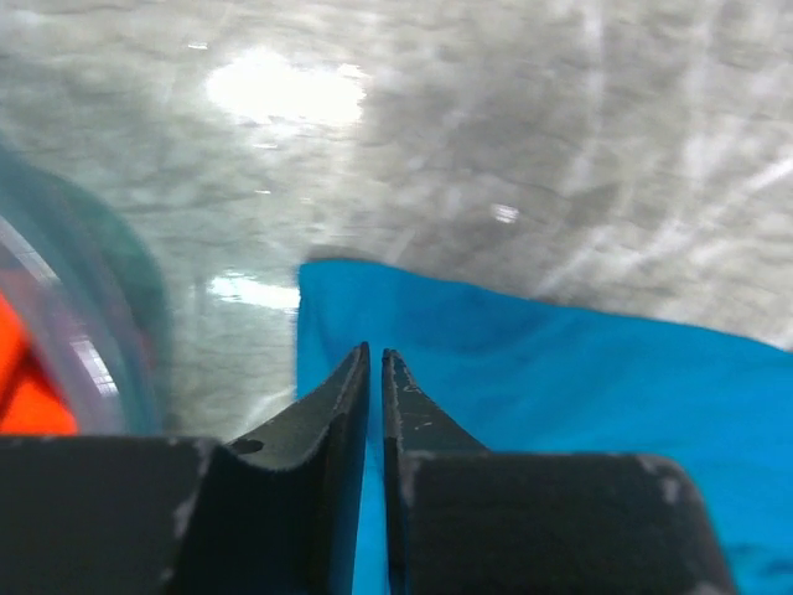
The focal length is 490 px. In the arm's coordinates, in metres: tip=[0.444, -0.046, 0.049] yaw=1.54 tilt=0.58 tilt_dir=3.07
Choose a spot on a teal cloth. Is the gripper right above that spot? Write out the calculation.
Teal cloth: pixel (535, 377)
Where the gripper would land: (377, 320)
Error right in the image ≈ 0.062 m
Error up in the image ≈ -0.022 m
Image right, in the arm's axes = (cos(yaw), sin(yaw)) = (cos(1.54), sin(1.54)) = (0.031, 1.000)
Image up, in the arm's axes = (-sin(yaw), cos(yaw)) = (-1.000, 0.031)
Move = error right × image right + error up × image up = 0.062 × (0.031, 1.000) + (-0.022) × (-1.000, 0.031) = (0.024, 0.061) m
Target = tip + move = (0.444, -0.046) + (0.024, 0.061) = (0.468, 0.015) m
Length of the move = √(0.024² + 0.061²) = 0.066 m
Lined up (within 0.02 m)? 0.066 ≥ 0.02, so no
